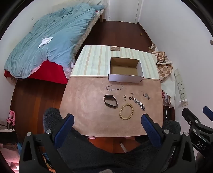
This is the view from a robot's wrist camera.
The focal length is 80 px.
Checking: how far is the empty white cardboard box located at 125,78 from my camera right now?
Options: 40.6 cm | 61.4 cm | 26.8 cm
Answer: 40.6 cm
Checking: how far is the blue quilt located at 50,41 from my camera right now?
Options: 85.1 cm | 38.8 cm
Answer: 38.8 cm
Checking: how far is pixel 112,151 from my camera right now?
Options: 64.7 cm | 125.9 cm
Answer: 64.7 cm
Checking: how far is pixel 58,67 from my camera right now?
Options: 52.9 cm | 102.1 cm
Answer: 52.9 cm
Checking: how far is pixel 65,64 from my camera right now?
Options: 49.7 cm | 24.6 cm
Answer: 49.7 cm
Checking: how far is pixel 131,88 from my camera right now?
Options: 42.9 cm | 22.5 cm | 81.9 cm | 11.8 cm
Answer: 42.9 cm
